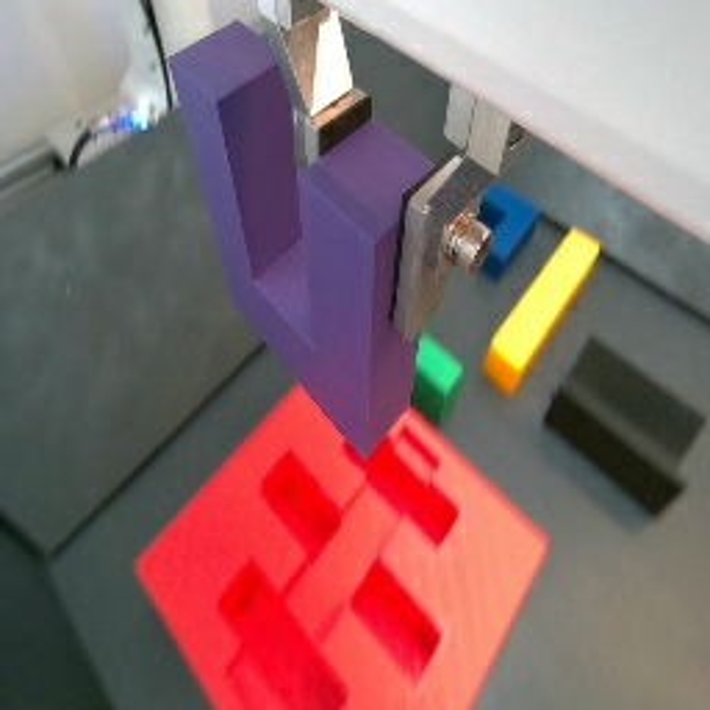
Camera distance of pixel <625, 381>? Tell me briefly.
Somewhere near 44.8 centimetres.
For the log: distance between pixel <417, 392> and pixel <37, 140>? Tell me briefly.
roughly 76.1 centimetres
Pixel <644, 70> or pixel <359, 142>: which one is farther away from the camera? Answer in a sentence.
Pixel <359, 142> is the farther one.
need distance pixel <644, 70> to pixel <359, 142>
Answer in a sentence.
I get 8.9 centimetres.
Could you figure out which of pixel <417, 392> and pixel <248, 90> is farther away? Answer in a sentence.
Pixel <417, 392> is the more distant one.
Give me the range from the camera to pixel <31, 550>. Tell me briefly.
Roughly 37.9 centimetres.
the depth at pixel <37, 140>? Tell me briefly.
About 76.1 centimetres.
